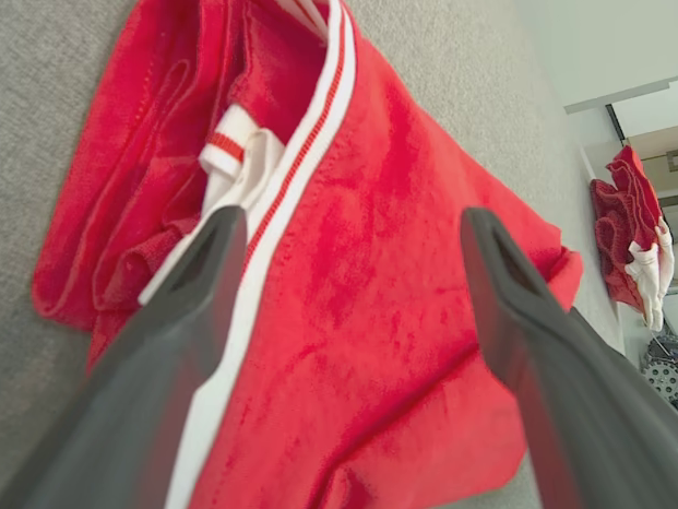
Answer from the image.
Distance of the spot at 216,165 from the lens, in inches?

approx. 5.2 inches

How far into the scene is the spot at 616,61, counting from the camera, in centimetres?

approx. 82.3 centimetres

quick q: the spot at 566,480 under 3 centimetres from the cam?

nope

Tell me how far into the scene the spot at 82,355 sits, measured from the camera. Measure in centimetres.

approx. 13.9 centimetres

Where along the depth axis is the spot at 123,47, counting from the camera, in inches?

approx. 5.1 inches

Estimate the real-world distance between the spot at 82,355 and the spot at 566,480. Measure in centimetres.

approx. 11.8 centimetres

